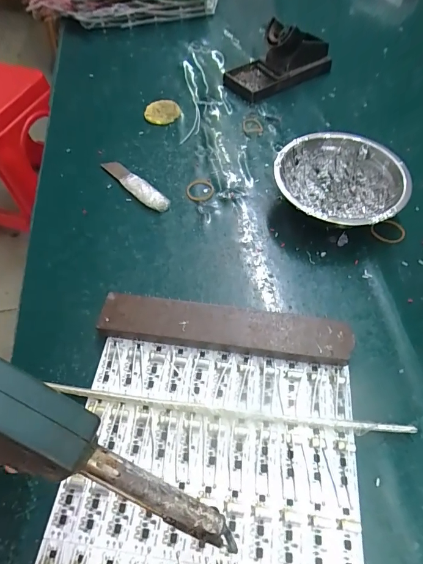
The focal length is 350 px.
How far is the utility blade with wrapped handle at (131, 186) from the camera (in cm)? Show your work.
Endpoints: (107, 162), (166, 210)
Real size ≈ 8.3 cm
Size in the image = √((166 - 107)² + (210 - 162)²) = 76 px
Distance from the camera = focal length · real size / size in the image = 350 · 8.3 / 76 = 38.2 cm
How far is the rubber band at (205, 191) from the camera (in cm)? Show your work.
Endpoints: (186, 190), (214, 190)
Real size ≈ 3.1 cm
Size in the image = 214 - 186 = 28 px
Distance from the camera = focal length · real size / size in the image = 350 · 3.1 / 28 = 38.8 cm
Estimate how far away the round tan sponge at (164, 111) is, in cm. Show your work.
Endpoints: (143, 112), (181, 112)
Real size ≈ 4.9 cm
Size in the image = 181 - 143 = 38 px
Distance from the camera = focal length · real size / size in the image = 350 · 4.9 / 38 = 45.1 cm
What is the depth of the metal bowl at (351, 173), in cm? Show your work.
Endpoints: (276, 157), (408, 201)
Real size ≈ 14.0 cm
Size in the image = √((408 - 276)² + (201 - 157)²) = 139 px
Distance from the camera = focal length · real size / size in the image = 350 · 14.0 / 139 = 35.3 cm
